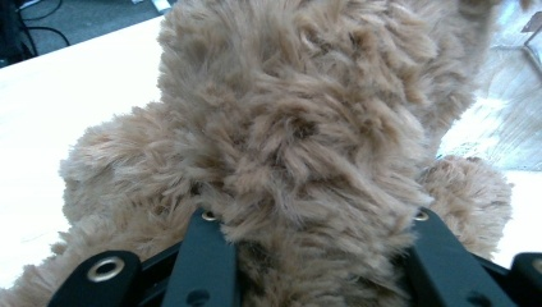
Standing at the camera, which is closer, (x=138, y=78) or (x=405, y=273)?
(x=405, y=273)

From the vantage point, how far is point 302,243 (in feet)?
0.214

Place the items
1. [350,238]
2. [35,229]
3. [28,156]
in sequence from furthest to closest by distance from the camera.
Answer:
[28,156] → [35,229] → [350,238]

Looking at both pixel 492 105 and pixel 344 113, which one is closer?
pixel 344 113

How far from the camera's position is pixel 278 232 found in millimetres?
66

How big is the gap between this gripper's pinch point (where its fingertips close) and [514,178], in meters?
0.303

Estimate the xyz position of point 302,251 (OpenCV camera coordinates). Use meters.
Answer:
(0.007, 0.023, 0.065)

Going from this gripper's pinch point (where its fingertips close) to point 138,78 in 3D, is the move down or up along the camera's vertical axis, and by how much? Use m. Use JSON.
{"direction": "up", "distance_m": 0.100}

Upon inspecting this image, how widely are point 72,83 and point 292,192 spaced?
375 millimetres

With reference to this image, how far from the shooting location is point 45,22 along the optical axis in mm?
1345

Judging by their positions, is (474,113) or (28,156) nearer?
(28,156)

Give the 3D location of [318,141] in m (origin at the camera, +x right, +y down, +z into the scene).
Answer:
(0.011, -0.003, 0.065)

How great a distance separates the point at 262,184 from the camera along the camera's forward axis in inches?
2.62

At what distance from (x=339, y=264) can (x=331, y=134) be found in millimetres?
30

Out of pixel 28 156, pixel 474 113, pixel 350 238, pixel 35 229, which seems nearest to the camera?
pixel 350 238

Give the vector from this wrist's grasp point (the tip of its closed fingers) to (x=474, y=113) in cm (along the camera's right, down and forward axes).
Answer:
(23.5, -5.6, 21.7)

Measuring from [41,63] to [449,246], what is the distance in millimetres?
456

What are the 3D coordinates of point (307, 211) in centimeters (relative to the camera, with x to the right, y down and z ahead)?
(0.8, 1.3, 6.4)

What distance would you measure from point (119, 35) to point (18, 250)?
11.10 inches

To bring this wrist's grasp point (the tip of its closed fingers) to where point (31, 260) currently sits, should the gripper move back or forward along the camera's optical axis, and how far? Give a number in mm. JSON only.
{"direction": "forward", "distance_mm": 122}

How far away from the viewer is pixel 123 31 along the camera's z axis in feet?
1.250

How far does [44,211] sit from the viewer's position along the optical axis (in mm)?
257

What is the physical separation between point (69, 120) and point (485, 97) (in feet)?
1.621

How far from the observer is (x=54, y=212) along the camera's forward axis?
0.841 ft

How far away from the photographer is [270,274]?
0.066m

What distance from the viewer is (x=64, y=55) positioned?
35.5 cm

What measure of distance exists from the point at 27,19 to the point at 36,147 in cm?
155.9
